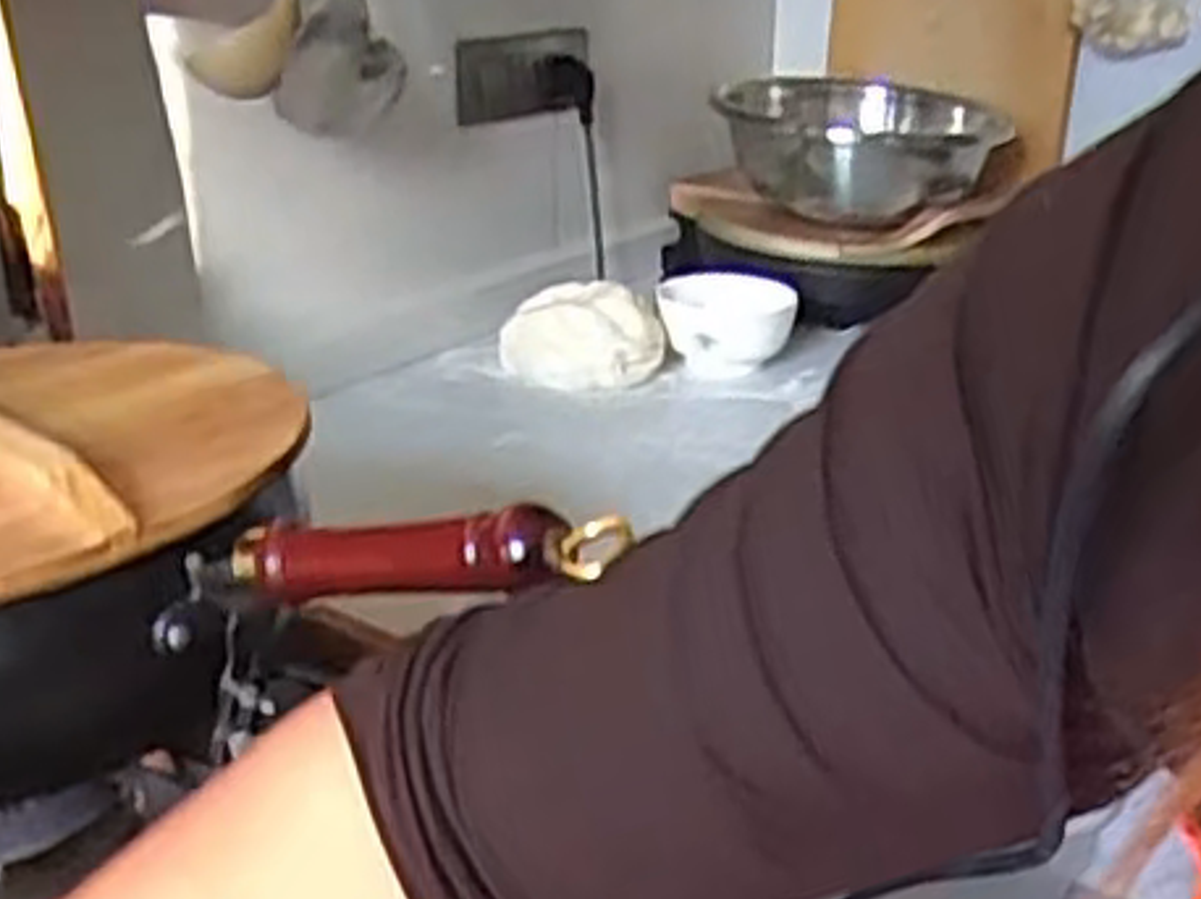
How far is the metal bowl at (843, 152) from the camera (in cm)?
160.7
